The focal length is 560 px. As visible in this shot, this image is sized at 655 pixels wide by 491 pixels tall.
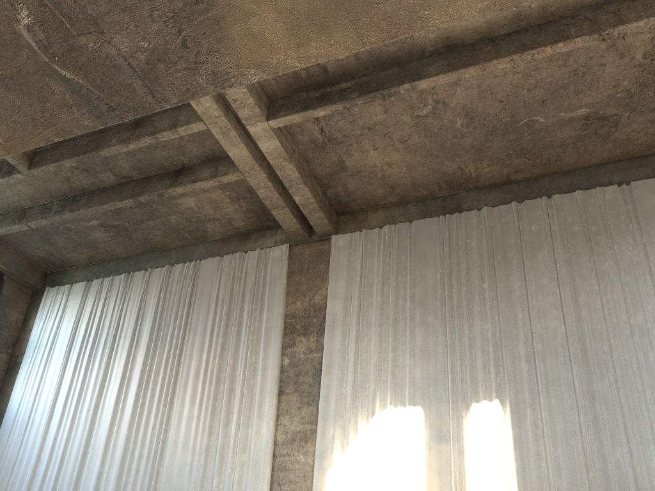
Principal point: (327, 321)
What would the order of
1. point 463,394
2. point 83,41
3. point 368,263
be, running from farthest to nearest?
point 368,263, point 463,394, point 83,41

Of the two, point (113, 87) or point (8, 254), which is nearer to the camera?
point (113, 87)

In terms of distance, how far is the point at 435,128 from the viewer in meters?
10.8

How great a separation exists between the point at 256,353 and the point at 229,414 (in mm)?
1437

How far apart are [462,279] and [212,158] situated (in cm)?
580

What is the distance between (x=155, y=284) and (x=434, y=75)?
8692mm

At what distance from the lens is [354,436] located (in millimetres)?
10627

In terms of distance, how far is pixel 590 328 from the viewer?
9883 millimetres

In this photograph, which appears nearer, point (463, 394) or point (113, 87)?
point (113, 87)

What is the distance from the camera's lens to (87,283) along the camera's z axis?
1553 cm

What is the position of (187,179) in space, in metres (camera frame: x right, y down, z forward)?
(-3.00, -3.04, 12.00)

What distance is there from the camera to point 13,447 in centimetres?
1373

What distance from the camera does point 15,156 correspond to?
37.8 ft

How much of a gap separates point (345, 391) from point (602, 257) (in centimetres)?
543

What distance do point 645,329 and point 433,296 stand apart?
148 inches

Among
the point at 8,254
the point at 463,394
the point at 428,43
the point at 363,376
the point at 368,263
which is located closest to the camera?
the point at 428,43

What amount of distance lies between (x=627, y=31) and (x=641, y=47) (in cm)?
105

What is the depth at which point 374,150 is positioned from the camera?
11444 millimetres

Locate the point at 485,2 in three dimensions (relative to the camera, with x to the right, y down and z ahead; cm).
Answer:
(82, -165, 290)

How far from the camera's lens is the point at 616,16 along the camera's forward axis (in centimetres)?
832

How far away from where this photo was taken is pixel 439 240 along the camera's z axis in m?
11.8

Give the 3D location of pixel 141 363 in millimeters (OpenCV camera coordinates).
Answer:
(-4422, 1000, 13378)

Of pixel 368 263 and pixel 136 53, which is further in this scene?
pixel 368 263
